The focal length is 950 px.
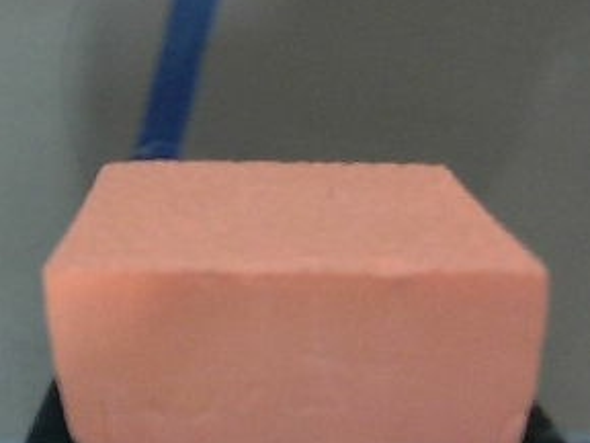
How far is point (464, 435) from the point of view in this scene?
12.4cm

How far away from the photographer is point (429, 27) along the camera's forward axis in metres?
0.209

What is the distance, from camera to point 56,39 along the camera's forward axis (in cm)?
19.9

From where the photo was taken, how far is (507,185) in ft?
0.730

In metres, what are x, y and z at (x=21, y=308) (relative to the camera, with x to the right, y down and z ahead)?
(-0.063, 0.020, 0.216)

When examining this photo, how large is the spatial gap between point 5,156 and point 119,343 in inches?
3.97

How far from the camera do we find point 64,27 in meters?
0.199

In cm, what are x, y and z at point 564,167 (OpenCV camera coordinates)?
(6.1, -1.3, 22.3)

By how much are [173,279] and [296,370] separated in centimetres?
1.9

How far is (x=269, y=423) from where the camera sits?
122mm

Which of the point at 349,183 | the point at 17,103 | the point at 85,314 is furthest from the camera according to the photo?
the point at 17,103

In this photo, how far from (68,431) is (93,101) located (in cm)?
9.7

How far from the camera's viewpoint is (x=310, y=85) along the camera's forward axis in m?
0.210

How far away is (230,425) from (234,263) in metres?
0.021

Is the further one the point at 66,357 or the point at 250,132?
the point at 250,132

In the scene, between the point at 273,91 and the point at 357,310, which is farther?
the point at 273,91

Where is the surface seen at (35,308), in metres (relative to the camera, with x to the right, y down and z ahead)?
(-0.059, 0.020, 0.215)

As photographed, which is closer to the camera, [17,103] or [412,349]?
[412,349]

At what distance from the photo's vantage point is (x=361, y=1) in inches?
8.09

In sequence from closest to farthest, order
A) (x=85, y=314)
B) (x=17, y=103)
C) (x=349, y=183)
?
(x=85, y=314)
(x=349, y=183)
(x=17, y=103)

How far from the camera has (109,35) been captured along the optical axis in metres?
0.200

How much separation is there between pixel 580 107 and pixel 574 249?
1.32 inches

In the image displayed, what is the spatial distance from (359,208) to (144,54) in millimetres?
83
